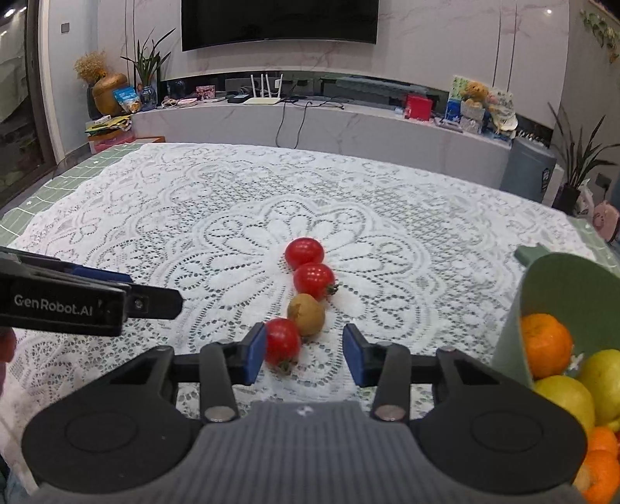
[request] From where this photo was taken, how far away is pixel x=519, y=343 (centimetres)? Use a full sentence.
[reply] Relative to the camera, pixel x=519, y=343 sits at a depth of 9.5 cm.
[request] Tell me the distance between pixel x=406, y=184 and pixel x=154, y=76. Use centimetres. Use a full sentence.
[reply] distance from pixel x=406, y=184 to pixel x=154, y=76 is roughly 212.8 cm
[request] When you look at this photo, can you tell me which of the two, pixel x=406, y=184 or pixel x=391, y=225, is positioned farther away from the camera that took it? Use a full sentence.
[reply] From the camera's viewpoint, the farther of pixel x=406, y=184 and pixel x=391, y=225 is pixel x=406, y=184.
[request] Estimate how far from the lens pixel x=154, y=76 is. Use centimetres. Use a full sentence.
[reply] Pixel x=154, y=76 is at a depth of 159.9 cm.
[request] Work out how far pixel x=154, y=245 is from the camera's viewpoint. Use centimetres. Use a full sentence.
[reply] Pixel x=154, y=245 has a depth from the camera of 27.1 cm.
